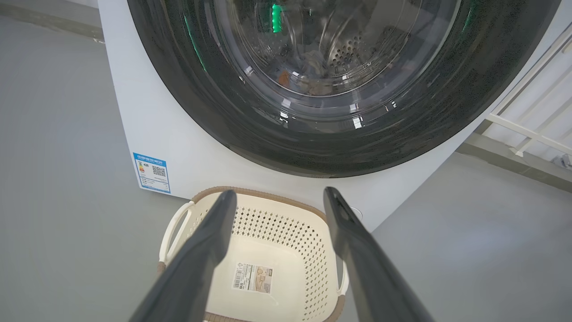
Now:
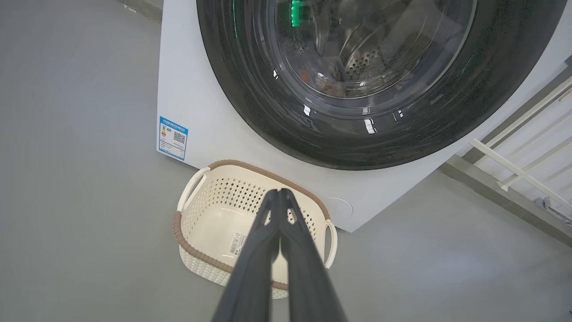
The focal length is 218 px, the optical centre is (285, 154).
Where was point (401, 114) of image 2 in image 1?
[395, 105]
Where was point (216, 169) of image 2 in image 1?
[201, 201]
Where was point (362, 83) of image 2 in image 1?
[346, 75]
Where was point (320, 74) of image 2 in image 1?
[295, 73]
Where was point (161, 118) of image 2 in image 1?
[135, 154]
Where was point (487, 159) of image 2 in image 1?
[495, 127]
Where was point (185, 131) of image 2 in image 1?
[163, 164]
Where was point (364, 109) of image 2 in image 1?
[352, 106]
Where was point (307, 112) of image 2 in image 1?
[286, 120]
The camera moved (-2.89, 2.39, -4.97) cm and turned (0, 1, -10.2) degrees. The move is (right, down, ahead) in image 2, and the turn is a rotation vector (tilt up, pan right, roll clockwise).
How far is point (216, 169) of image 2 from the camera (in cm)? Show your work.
In image 1: (201, 201)
Lens distortion: small
Without the rotation = (201, 201) rotated by (0, -1, 10.2) degrees = (190, 185)
Disparity in x = 190 - 216 = -26 px
Pixels from centre = 190 - 285 = -95 px
Depth = (focal length * move right - pixels from centre * move ahead) / disparity = (218 * (-2.89) - (-95) * (-4.97)) / (-26) = (-630.02 - 472.15) / (-26) = -1102.17 / (-26) = 42.4 cm
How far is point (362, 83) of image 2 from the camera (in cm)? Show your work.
In image 1: (346, 75)
Lens distortion: small
Without the rotation = (346, 75) rotated by (0, -1, 10.2) degrees = (355, 87)
Disparity in x = 355 - 362 = -7 px, too small to triangulate
Depth: about 37.1 cm
